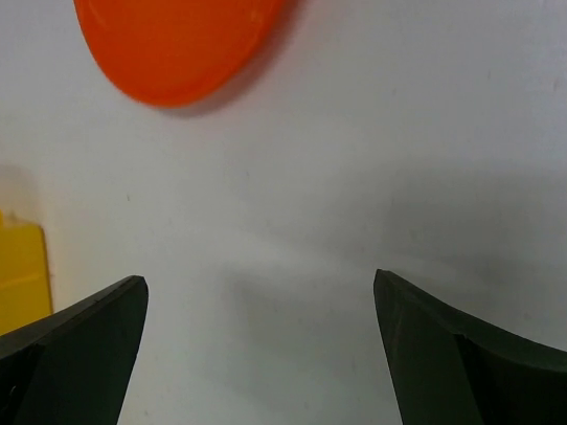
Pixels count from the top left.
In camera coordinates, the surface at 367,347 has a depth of 16.9 centimetres.
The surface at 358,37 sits 15.5 centimetres from the camera.
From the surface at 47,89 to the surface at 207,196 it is 16.7 centimetres.
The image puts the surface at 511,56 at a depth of 12.9 centimetres.
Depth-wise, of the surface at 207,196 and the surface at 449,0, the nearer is the surface at 449,0.
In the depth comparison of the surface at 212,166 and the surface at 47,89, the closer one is the surface at 212,166.
